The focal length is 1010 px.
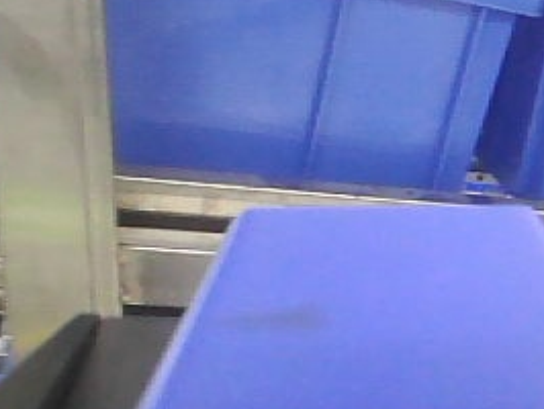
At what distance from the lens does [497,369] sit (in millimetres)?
82

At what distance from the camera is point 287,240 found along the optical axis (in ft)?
0.395

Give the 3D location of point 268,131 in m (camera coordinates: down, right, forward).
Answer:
(-0.050, -0.002, 0.695)

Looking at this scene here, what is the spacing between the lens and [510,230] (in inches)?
4.66

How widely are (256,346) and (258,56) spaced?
1.942ft

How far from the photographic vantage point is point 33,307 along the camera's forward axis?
23.53 inches

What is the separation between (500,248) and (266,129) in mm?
584

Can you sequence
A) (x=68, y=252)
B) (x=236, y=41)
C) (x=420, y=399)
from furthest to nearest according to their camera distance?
(x=236, y=41), (x=68, y=252), (x=420, y=399)

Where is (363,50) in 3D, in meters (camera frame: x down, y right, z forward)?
(-0.106, 0.062, 0.684)

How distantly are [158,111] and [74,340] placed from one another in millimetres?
567

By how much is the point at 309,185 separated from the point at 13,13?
0.234 metres

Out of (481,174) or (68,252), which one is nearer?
(68,252)

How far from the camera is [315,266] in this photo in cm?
11.1

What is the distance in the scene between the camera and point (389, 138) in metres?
0.715

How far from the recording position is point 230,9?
653 mm

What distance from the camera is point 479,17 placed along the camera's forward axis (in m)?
0.686

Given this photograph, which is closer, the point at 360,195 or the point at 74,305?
the point at 74,305

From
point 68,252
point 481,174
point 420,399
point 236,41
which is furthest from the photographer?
point 481,174

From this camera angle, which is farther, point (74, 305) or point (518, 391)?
point (74, 305)

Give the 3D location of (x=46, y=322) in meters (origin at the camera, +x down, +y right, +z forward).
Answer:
(0.068, -0.130, 0.604)

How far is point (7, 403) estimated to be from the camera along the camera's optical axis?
0.321ft

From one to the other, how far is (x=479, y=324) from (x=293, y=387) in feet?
0.067
